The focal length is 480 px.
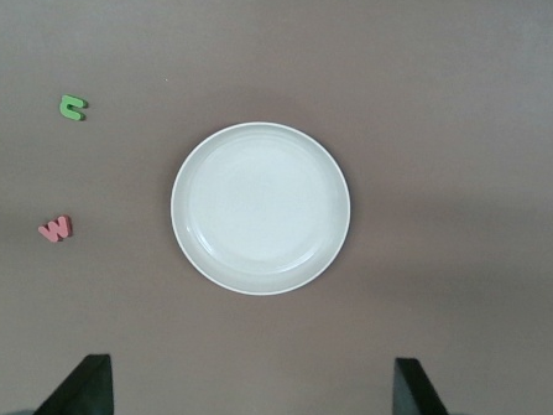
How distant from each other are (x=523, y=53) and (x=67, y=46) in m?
0.492

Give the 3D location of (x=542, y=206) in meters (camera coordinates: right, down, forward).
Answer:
(0.307, -0.001, 0.541)

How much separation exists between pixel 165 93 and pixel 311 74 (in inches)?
6.33

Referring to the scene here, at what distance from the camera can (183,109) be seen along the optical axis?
0.528 meters

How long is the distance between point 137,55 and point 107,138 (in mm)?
99

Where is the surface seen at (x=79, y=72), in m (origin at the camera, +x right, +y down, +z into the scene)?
(-0.214, -0.147, 0.522)

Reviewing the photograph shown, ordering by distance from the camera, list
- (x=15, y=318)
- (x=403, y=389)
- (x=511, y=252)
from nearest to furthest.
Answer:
1. (x=403, y=389)
2. (x=511, y=252)
3. (x=15, y=318)

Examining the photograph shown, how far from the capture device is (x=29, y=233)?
57.1 cm

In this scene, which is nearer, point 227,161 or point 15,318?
point 227,161

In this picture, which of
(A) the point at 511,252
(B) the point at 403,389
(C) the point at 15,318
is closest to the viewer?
(B) the point at 403,389

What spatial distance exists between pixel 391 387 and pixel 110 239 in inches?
15.40

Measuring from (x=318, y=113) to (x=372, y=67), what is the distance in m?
0.076

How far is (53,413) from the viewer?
0.118 m

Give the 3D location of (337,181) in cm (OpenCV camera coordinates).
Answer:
(6.7, -2.9, 52.4)

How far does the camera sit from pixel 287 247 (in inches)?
22.00

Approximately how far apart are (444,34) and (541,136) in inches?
6.27

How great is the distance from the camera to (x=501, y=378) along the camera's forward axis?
598 mm

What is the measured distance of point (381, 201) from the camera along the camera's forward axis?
21.51 inches

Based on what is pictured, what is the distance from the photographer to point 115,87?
52.4 cm

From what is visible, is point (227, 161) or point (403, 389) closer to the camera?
point (403, 389)

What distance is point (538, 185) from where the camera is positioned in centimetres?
53.5

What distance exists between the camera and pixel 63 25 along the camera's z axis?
50.9 cm

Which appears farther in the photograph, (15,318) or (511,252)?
(15,318)
